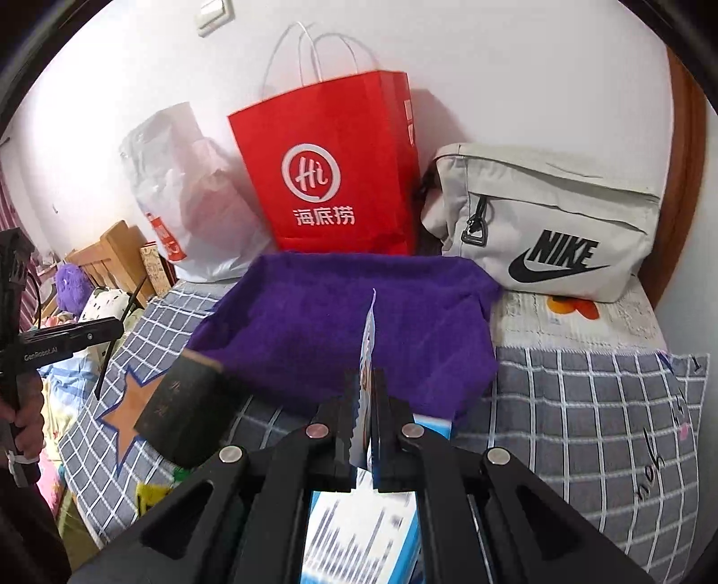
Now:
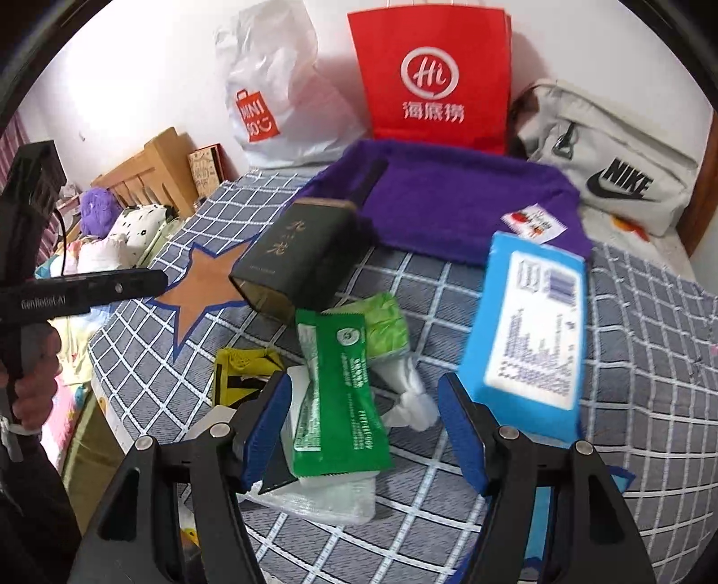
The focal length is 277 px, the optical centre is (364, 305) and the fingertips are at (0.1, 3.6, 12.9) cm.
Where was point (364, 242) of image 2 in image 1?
[242, 392]
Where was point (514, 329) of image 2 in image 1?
[324, 523]
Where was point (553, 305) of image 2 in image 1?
[379, 499]
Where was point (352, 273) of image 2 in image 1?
[232, 422]
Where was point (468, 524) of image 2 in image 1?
out of view
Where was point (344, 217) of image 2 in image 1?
[209, 377]
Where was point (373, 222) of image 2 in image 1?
[250, 369]
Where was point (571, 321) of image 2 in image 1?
[398, 516]
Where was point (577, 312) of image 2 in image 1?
[412, 505]
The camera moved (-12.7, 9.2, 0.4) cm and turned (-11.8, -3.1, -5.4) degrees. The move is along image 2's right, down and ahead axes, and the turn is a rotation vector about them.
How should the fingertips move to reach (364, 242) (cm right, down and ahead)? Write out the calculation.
Match in image 1: (242, 392)
Lens distortion: too large to triangulate
Depth ~ 29.2 cm
Right of the camera ~ 0.0 cm
Down from the camera ~ -6.8 cm
From the fingertips = (right, down, depth) - fingertips = (0.0, -6.8, 29.2) - (0.1, 3.6, 12.9) = (-0.1, -10.4, 16.3) cm
Between the fingers? no
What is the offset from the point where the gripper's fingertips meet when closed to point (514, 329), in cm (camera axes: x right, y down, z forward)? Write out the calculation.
Match in image 1: (324, 523)
Lens distortion: too large to triangulate
Depth ~ 16.1 cm
Right of the camera ~ 9.7 cm
Down from the camera ~ 1.5 cm
From the fingertips = (right, down, depth) - fingertips = (9.7, 1.5, 16.1) - (0.1, 3.6, 12.9) = (9.6, -2.1, 3.2) cm
Between the fingers? no
